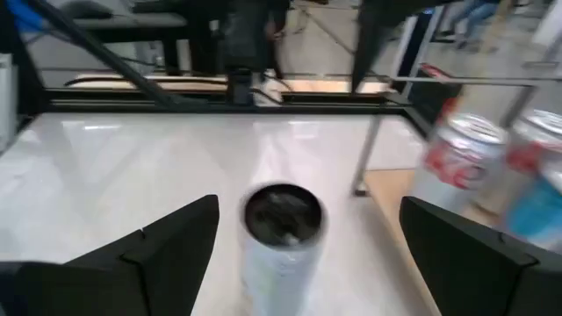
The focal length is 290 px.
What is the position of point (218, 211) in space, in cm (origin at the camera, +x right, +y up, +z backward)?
(-2.5, -2.0, -10.8)

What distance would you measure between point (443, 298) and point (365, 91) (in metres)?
0.665

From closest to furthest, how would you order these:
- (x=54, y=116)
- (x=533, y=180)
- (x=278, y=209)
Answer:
(x=278, y=209) < (x=533, y=180) < (x=54, y=116)

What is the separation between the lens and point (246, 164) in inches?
18.09

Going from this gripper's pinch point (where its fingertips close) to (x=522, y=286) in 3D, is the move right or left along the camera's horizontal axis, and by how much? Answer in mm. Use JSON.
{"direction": "right", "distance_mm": 38}

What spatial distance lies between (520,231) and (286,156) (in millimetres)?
326

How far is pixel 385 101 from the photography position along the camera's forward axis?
0.649 metres

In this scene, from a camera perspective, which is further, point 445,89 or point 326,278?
point 445,89

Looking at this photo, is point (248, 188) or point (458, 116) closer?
point (458, 116)

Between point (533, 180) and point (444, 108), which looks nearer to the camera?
point (533, 180)

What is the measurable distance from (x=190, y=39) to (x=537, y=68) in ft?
14.640

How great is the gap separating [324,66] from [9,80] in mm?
2994

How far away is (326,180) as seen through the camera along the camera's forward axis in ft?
1.474

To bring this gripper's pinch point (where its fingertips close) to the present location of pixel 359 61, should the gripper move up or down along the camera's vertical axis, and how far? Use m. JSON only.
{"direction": "up", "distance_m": 0.099}

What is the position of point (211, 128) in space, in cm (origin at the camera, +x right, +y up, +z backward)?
(-13.7, 5.7, -52.6)

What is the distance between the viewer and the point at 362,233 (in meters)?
0.375

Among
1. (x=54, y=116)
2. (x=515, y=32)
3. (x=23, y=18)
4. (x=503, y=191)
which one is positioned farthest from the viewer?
(x=515, y=32)

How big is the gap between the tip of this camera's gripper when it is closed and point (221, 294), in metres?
0.235

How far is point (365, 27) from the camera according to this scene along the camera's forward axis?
0.732 feet

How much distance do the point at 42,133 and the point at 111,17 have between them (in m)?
0.516

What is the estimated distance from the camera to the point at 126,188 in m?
0.393

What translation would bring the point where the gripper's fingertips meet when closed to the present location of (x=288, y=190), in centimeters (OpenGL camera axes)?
(-0.8, -0.3, -8.6)

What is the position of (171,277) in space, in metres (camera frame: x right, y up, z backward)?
(-0.029, -0.030, -0.071)

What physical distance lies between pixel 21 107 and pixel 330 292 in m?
0.592

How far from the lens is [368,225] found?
388 millimetres

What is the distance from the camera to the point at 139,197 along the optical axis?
0.383 meters

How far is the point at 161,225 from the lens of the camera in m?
0.077
